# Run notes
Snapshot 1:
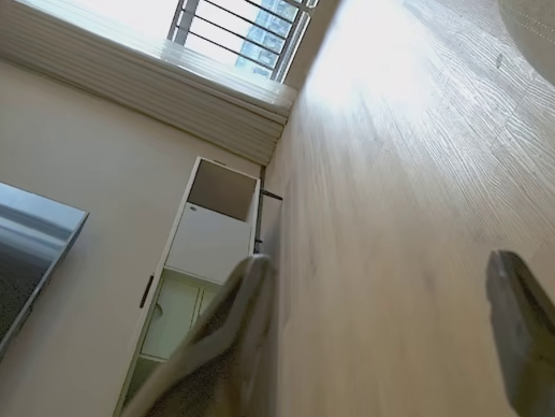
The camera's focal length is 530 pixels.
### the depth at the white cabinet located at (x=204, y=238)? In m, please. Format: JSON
{"answer_m": 2.37}

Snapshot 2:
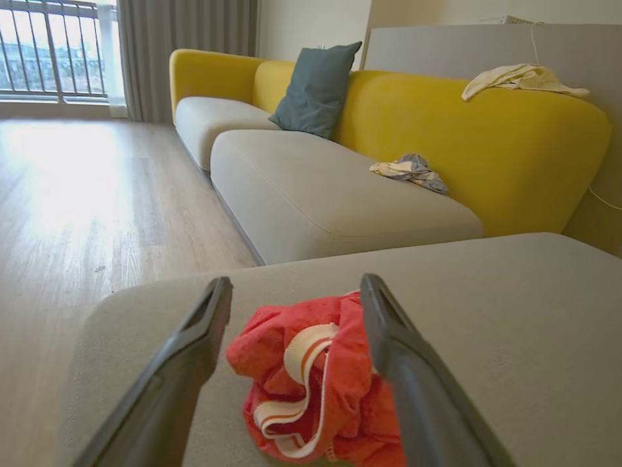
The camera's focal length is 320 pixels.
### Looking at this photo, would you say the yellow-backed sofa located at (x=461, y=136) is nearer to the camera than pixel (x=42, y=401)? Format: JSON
{"answer": false}

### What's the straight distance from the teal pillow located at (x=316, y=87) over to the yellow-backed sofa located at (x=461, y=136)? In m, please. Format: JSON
{"answer_m": 0.78}

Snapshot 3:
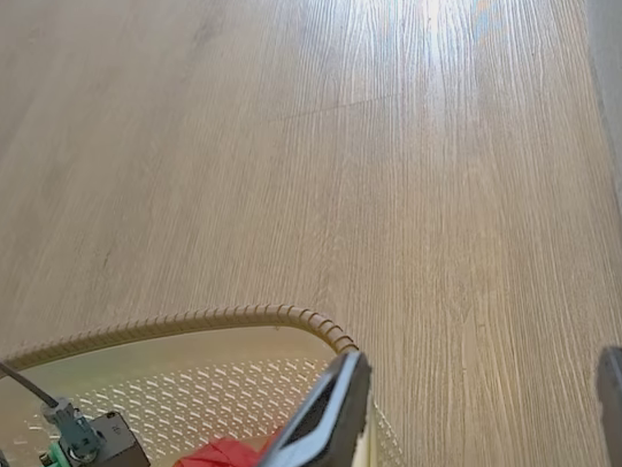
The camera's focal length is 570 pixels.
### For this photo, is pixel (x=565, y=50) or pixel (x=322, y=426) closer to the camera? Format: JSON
{"answer": "pixel (x=322, y=426)"}

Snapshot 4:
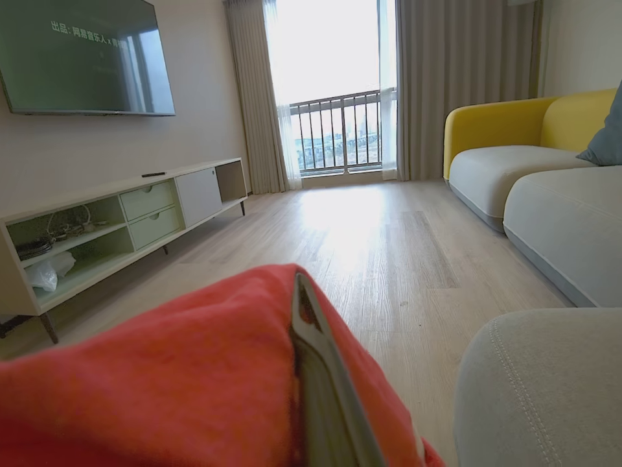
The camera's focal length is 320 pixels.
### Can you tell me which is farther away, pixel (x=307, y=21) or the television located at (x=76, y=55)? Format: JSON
{"answer": "pixel (x=307, y=21)"}

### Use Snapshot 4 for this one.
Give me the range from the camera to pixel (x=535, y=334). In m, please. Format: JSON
{"answer_m": 0.43}

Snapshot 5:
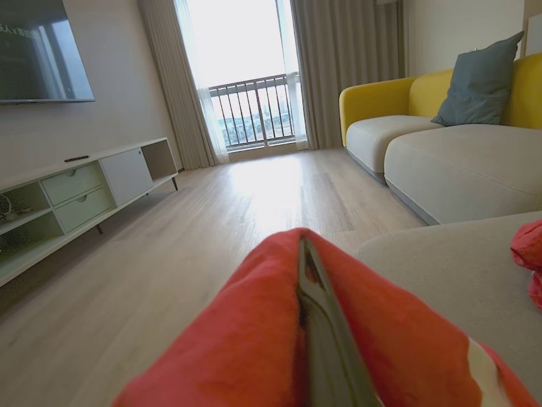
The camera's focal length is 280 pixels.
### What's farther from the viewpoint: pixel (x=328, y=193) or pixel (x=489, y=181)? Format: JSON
{"answer": "pixel (x=328, y=193)"}

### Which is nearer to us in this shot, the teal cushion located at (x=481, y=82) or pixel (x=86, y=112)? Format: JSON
{"answer": "teal cushion located at (x=481, y=82)"}

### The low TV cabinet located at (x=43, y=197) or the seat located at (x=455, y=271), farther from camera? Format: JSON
{"answer": "low TV cabinet"}

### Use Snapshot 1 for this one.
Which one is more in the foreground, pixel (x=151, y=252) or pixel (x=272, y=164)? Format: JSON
{"answer": "pixel (x=151, y=252)"}

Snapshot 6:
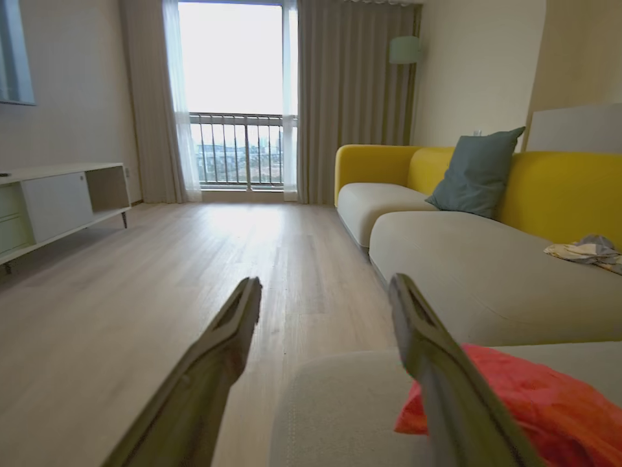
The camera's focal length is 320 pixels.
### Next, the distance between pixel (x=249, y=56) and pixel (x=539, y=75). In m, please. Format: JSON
{"answer_m": 2.74}

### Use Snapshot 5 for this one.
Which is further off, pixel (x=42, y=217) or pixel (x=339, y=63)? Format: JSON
{"answer": "pixel (x=339, y=63)"}

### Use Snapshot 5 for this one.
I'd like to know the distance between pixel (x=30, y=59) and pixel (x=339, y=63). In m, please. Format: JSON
{"answer_m": 2.91}

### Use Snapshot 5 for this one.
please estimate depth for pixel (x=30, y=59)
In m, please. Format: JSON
{"answer_m": 1.70}

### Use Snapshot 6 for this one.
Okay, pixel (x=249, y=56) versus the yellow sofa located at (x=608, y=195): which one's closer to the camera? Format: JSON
{"answer": "yellow sofa located at (x=608, y=195)"}

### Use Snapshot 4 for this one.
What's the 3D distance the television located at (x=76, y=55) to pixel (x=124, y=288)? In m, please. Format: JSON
{"answer_m": 1.20}

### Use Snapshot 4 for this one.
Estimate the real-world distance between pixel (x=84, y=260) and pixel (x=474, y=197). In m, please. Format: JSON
{"answer_m": 2.12}

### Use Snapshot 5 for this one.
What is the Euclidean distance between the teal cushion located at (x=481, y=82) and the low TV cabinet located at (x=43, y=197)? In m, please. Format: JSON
{"answer_m": 2.24}

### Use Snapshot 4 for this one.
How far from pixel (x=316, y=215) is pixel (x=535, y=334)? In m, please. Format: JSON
{"answer_m": 2.14}

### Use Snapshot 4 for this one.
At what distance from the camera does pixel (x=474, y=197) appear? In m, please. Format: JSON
{"answer_m": 1.96}

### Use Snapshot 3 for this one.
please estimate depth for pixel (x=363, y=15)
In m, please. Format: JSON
{"answer_m": 0.77}

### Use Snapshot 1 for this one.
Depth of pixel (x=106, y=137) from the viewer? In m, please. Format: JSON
{"answer_m": 3.49}

